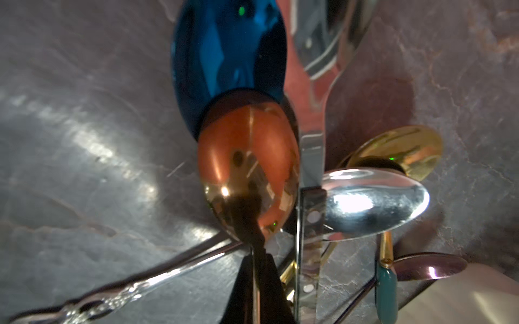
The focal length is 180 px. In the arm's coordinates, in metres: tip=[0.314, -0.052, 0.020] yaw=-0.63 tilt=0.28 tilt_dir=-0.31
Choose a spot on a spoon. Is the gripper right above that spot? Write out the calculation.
Spoon: at (429, 266)
Spot straight below the gripper: (253, 248)
Offset right in the picture ~ 0.118 m
Offset up in the picture ~ -0.026 m
Picture right, in the arm's axes = (cos(yaw), sin(yaw)) = (cos(-0.63), sin(-0.63)) = (0.808, -0.589)
Picture up, in the arm's axes = (-sin(yaw), cos(yaw)) = (0.589, 0.808)
Move = offset right * picture right + offset up * picture up = 0.118 * (0.808, -0.589) + (-0.026) * (0.589, 0.808) = (0.080, -0.091) m
Target = tip + move = (0.314, -0.052) + (0.080, -0.091) = (0.394, -0.143) m
Distance to move = sqrt(0.080**2 + (-0.091)**2) = 0.121 m
Lined up (within 0.02 m)? 0.121 >= 0.02, so no
